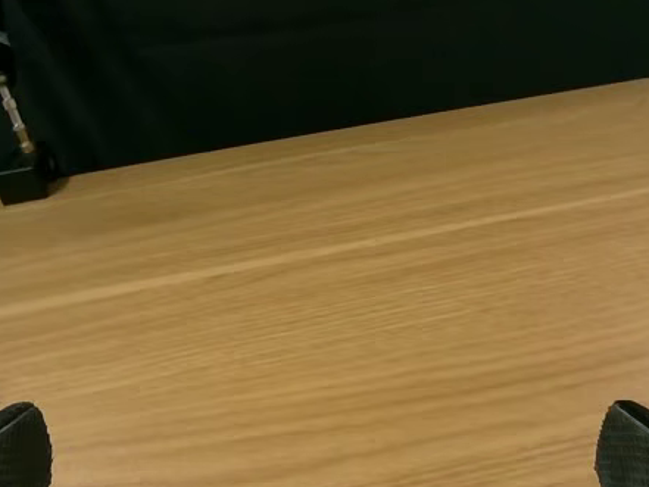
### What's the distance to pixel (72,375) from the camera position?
The depth is 13.5 inches.

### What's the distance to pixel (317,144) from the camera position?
The depth is 23.4 inches.

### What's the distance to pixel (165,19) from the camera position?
The depth is 26.4 inches.

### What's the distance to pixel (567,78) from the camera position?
The depth is 29.9 inches.

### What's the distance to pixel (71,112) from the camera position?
The depth is 28.2 inches.

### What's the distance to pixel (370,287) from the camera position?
The depth is 15.0 inches.

